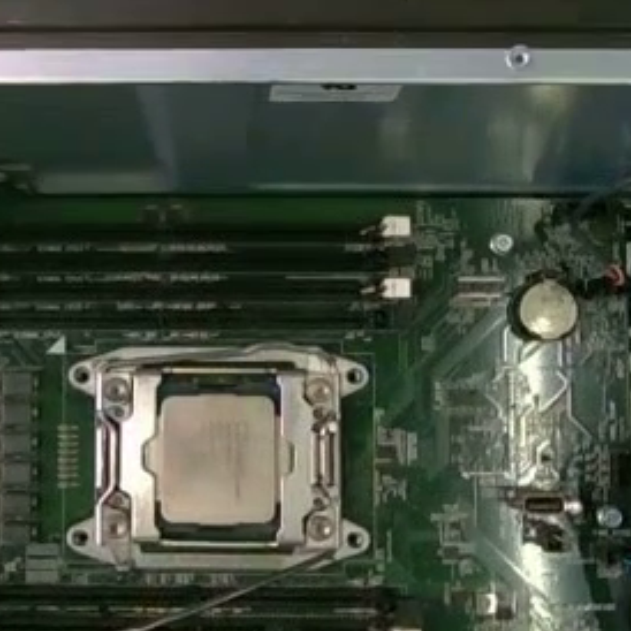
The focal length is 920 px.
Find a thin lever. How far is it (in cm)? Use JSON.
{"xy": [222, 602], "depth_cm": 30.9}
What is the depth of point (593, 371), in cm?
31.6
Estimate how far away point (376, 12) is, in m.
0.171
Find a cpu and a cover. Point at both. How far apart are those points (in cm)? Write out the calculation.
Cpu: at (217, 459), depth: about 30.7 cm
Cover: at (330, 459), depth: about 30.9 cm
Gap in the image plane: about 3.8 cm
Depth gap = 30.9 - 30.7 = 0.2 cm
Distance = sqrt(gap in the image plane^2 + depth gap^2) = sqrt(3.8^2 + 0.2^2) = 3.8 cm
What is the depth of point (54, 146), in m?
0.261
